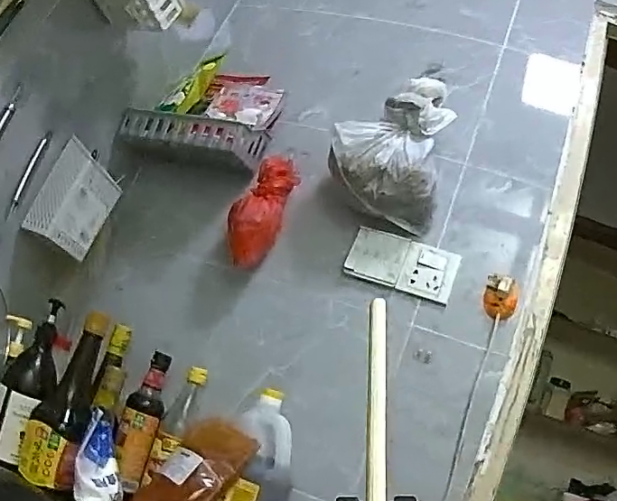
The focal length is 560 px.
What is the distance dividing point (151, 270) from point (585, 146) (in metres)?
0.803

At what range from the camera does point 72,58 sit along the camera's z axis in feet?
2.613

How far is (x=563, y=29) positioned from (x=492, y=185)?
1.411 feet

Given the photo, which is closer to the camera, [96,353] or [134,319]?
[96,353]

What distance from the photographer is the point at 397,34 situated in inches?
41.53

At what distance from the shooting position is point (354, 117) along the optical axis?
99.4 cm

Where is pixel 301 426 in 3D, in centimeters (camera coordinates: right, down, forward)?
(-1.3, 26.5, 81.1)

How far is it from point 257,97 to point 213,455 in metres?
0.608

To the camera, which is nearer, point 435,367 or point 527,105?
point 435,367

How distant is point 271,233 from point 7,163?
431 millimetres

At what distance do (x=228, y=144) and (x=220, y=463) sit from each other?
0.494 meters

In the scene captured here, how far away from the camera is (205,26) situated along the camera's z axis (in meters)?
1.108

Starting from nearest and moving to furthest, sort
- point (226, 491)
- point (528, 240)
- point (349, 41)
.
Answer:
1. point (226, 491)
2. point (528, 240)
3. point (349, 41)

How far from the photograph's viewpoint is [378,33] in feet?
3.488

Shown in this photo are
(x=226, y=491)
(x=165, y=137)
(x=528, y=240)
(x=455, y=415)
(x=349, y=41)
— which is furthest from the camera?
(x=349, y=41)

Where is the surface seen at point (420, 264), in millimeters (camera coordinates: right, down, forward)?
(175, 19, 861)

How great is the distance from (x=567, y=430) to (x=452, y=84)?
154.2cm

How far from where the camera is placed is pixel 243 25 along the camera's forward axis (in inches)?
45.01

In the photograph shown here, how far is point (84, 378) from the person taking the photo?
0.703 metres

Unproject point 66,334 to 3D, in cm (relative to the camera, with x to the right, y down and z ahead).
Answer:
(-38.6, 11.6, 81.7)

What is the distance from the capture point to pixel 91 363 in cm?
71.4

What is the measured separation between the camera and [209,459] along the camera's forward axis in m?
0.705
